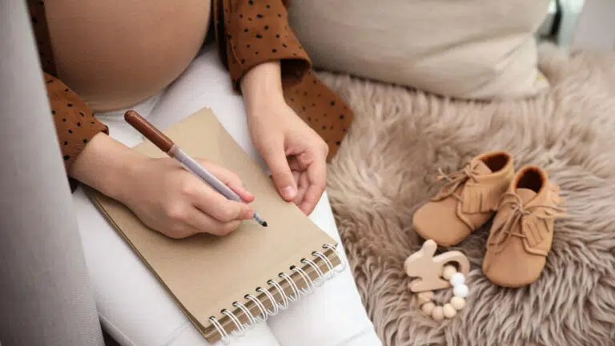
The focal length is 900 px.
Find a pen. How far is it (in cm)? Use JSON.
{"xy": [182, 157], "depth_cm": 69.1}
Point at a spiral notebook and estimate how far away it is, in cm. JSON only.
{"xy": [233, 257], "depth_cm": 71.9}
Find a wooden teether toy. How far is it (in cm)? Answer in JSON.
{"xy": [438, 279], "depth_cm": 84.5}
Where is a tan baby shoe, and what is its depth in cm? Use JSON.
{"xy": [523, 230], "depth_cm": 84.6}
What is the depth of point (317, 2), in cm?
94.2
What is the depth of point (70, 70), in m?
0.758
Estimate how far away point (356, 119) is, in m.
0.963
